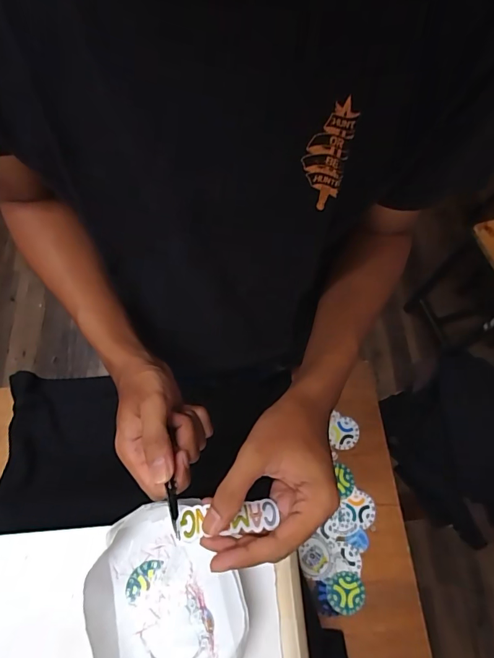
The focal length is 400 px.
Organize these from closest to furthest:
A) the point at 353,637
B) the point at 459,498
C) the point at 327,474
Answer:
the point at 327,474
the point at 353,637
the point at 459,498

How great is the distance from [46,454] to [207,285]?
1.441ft

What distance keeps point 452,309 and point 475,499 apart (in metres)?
1.06

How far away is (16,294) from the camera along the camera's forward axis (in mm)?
1651

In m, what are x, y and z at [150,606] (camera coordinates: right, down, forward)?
(-0.109, 0.314, 0.457)

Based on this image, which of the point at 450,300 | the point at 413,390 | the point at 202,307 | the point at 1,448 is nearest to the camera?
the point at 202,307

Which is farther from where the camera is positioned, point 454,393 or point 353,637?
point 454,393

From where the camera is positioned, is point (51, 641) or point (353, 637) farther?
point (353, 637)

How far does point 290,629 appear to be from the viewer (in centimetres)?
46.1

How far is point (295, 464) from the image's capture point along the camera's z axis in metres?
0.30

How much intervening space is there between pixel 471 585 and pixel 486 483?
78.6cm

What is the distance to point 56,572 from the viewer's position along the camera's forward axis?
47.5 cm

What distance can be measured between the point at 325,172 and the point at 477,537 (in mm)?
928

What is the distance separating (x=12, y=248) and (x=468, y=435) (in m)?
1.82

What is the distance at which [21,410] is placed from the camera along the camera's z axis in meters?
0.68

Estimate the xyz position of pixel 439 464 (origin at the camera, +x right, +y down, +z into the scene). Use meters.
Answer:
(0.411, 0.291, 0.867)

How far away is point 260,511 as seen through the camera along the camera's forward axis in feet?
1.03

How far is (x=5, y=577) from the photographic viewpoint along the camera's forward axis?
1.539 ft

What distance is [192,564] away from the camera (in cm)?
47.6

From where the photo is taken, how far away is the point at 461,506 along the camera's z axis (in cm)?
85.9

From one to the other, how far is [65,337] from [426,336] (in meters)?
1.40

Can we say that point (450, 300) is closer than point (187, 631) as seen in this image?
No

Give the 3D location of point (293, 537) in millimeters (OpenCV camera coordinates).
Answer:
(32, 142, 275)
